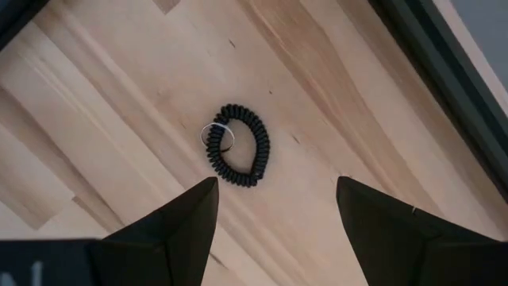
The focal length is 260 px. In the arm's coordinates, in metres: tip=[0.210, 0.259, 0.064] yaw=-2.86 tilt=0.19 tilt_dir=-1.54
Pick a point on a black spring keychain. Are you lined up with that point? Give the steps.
Black spring keychain: at (233, 111)
Spot straight below the gripper: (266, 155)
Error right in the picture ≈ -0.022 m
Error up in the picture ≈ 0.030 m
Picture right, in the arm's axes = (cos(yaw), sin(yaw)) = (cos(-2.86), sin(-2.86)) = (-0.961, -0.278)
Picture up, in the arm's axes = (-sin(yaw), cos(yaw)) = (0.278, -0.961)
Move = error right × picture right + error up × picture up = -0.022 × (-0.961, -0.278) + 0.030 × (0.278, -0.961) = (0.029, -0.023) m
Target = tip + move = (0.210, 0.259) + (0.029, -0.023) = (0.239, 0.236) m
Length of the move = √(0.029² + (-0.023)²) = 0.037 m
Lined up (within 0.02 m)? 0.037 ≥ 0.02, so no
